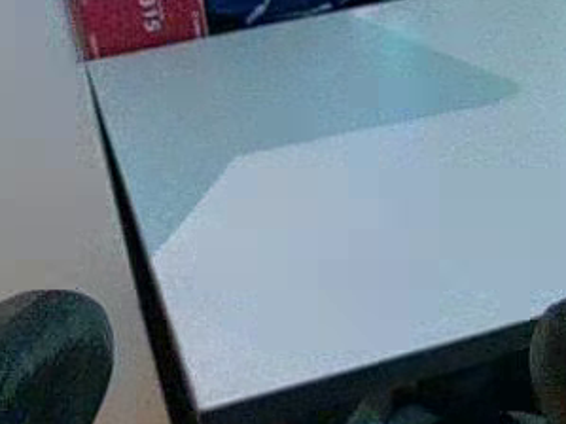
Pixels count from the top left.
What's the distance to the surface at <116, 284> from the camera position, in cm? Just the number. 40.8
What's the distance to the surface at <298, 343> from the camera position, in cm? Just the number. 34.2
What's the distance to the surface at <534, 188> from the camera position, in cm? Just the number. 44.5
What's the distance to the surface at <529, 91> from the camera position, in cm? Just the number. 59.8
What's the distance to the surface at <366, 190> from the camera position, in cm? Just the number. 47.5
